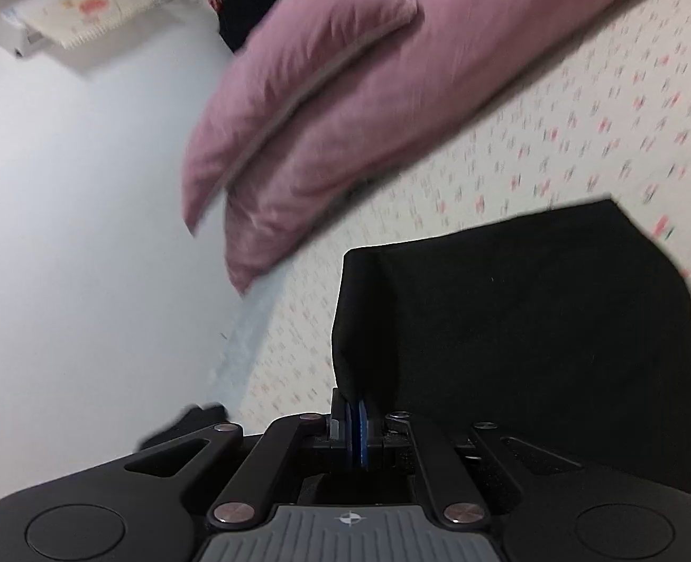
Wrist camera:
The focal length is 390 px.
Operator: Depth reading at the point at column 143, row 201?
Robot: 134.3 cm
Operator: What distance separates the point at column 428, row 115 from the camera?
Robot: 49.0 cm
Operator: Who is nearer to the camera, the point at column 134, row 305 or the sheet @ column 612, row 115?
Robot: the sheet @ column 612, row 115
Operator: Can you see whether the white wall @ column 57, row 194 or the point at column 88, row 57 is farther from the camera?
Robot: the point at column 88, row 57
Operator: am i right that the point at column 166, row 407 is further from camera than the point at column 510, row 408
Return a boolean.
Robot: true
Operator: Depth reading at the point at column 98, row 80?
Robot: 135.9 cm
